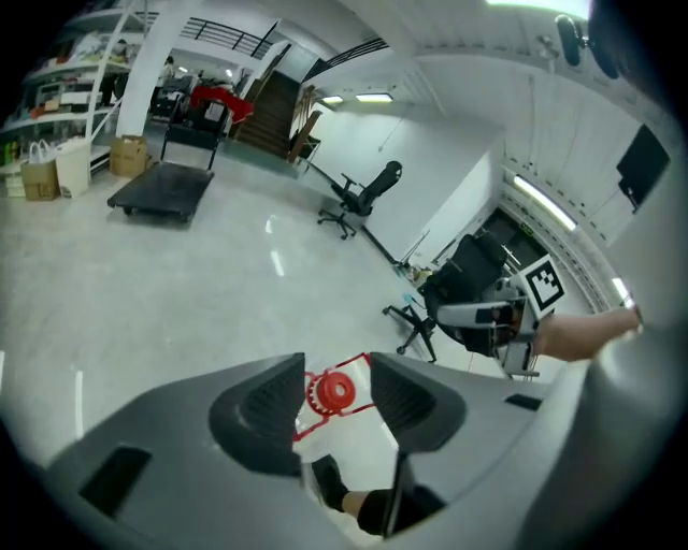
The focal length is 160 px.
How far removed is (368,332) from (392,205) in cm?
233.7

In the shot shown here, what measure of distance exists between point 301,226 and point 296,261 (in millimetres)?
688

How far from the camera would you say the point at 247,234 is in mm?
1155

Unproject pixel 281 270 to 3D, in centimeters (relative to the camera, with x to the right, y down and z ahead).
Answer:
(-42.0, -3.6, 109.4)

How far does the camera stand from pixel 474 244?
117.1cm

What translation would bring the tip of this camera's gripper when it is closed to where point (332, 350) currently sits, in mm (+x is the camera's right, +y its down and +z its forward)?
(-56, 368, 747)

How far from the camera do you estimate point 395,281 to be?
2.119m

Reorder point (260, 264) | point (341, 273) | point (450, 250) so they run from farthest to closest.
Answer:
point (450, 250), point (341, 273), point (260, 264)

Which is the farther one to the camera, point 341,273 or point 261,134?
point 261,134

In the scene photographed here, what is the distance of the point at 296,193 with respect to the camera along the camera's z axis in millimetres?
2093

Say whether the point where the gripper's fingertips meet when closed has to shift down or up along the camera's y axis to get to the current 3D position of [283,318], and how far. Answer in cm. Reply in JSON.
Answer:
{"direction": "down", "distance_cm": 18.1}

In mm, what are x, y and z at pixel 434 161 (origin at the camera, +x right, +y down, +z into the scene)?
(1495, -1825, 2079)

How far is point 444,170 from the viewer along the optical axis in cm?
197.8

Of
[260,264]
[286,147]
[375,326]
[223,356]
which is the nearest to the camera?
[223,356]

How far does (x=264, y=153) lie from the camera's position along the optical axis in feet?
8.640

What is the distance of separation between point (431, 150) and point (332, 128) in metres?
3.782

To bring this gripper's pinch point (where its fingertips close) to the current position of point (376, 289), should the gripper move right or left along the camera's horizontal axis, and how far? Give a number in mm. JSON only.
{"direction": "right", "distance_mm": 362}

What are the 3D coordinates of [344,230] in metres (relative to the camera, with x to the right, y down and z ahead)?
(0.042, -0.608, 2.144)

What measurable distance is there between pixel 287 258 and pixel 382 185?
1460 mm

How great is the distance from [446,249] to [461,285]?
312.5 centimetres

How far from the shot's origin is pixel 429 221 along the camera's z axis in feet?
7.230

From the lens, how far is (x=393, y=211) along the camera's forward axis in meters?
2.613

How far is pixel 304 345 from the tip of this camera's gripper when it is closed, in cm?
77.5

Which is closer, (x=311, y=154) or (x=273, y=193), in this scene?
(x=273, y=193)

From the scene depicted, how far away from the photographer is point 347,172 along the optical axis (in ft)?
11.741

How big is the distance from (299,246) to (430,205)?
203.2 cm
